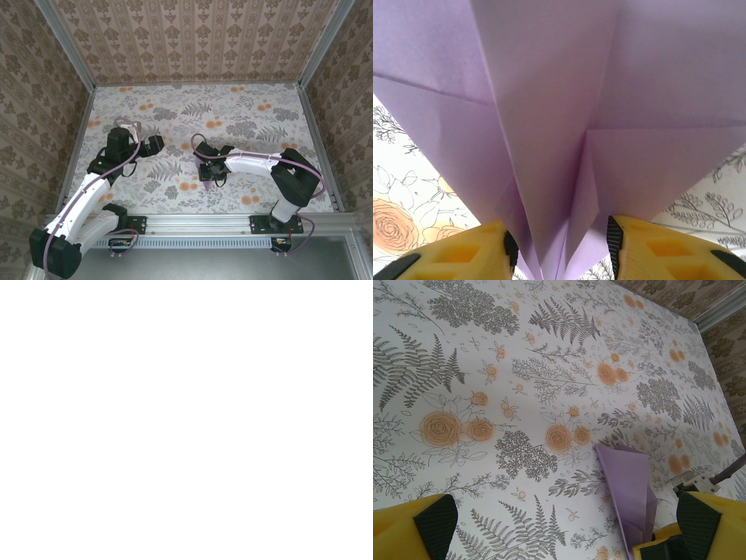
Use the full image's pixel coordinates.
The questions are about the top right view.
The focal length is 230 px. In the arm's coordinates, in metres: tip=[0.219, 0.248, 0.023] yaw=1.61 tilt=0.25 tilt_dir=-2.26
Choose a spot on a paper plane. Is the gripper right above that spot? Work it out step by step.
Paper plane: pixel (547, 117)
Where the gripper would land: (563, 226)
Offset right in the picture: about -0.002 m
Offset up in the picture: about 0.047 m
Picture right, in the arm's axes = (cos(yaw), sin(yaw)) = (cos(1.61), sin(1.61)) = (-0.039, 0.999)
Picture up, in the arm's axes = (-sin(yaw), cos(yaw)) = (-0.999, -0.039)
Move = offset right * picture right + offset up * picture up = -0.002 * (-0.039, 0.999) + 0.047 * (-0.999, -0.039) = (-0.047, -0.004) m
New position = tip + move = (0.219, 0.248) + (-0.047, -0.004) = (0.172, 0.244) m
Length of the move = sqrt((-0.047)^2 + (-0.004)^2) = 0.047 m
Lined up (within 0.02 m)? 0.047 >= 0.02, so no
